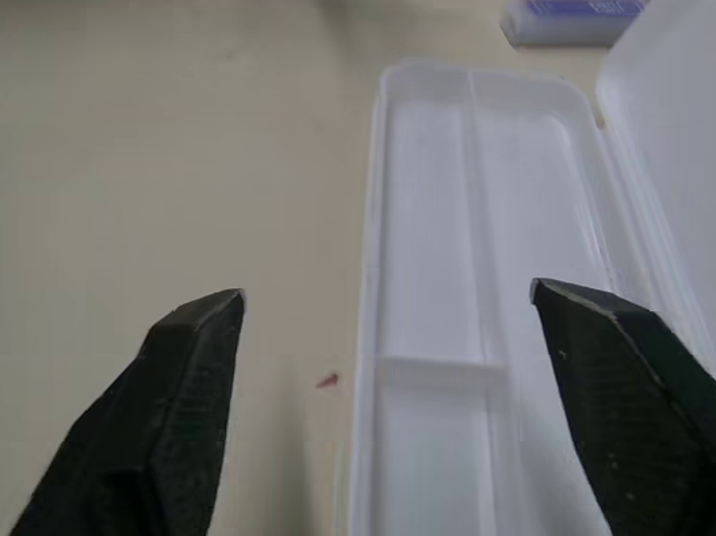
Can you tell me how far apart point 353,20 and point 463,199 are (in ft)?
0.431

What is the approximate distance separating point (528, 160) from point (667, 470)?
0.177 metres

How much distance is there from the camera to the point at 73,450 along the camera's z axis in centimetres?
6.0

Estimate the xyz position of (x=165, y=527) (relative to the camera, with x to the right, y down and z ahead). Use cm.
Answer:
(-2.2, 3.0, 6.2)

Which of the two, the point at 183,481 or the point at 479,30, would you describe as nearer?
the point at 183,481

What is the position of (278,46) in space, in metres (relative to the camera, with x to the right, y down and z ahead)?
(-0.039, -0.109, 0.253)

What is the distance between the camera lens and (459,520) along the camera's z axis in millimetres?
143

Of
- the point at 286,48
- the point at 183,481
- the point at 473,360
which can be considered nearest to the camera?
the point at 183,481

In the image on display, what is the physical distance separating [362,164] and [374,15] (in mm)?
114

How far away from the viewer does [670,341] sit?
0.246ft

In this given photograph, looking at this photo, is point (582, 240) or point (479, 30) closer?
point (582, 240)

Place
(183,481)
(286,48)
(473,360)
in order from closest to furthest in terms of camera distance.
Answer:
(183,481), (473,360), (286,48)

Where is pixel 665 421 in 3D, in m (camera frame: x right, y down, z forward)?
(0.037, 0.018, 0.065)

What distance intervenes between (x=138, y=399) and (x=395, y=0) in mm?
285

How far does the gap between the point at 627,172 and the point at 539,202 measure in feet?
0.107

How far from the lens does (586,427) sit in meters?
0.084

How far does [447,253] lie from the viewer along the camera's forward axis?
191 mm

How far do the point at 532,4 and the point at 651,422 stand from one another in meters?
0.256

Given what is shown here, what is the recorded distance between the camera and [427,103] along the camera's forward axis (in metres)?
0.239

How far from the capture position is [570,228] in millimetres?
206

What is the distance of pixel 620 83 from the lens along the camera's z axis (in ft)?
0.687

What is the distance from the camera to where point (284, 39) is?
0.258m

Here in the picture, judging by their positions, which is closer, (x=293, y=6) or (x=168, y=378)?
(x=168, y=378)
